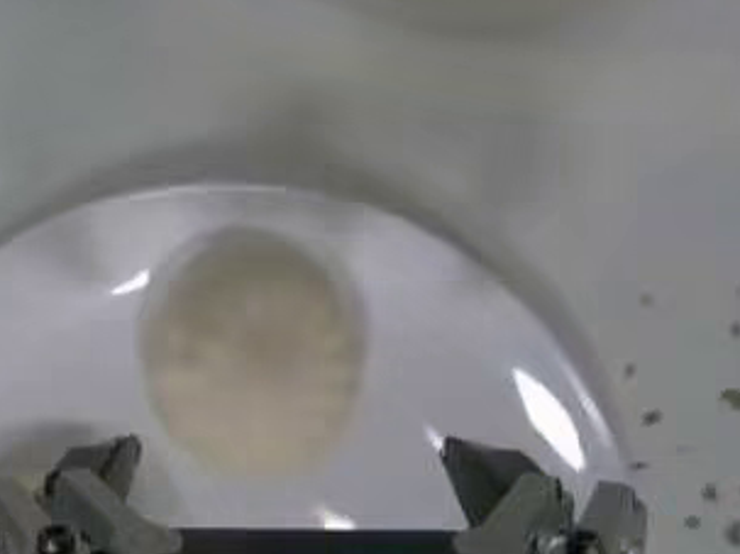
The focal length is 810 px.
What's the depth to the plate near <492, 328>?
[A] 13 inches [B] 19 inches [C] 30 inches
[A]
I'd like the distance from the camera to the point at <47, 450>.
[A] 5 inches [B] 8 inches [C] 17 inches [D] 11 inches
[D]
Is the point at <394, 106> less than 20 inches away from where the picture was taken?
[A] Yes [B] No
[A]
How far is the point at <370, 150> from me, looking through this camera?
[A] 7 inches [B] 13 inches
[B]
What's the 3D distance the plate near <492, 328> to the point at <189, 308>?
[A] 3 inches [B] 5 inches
[B]
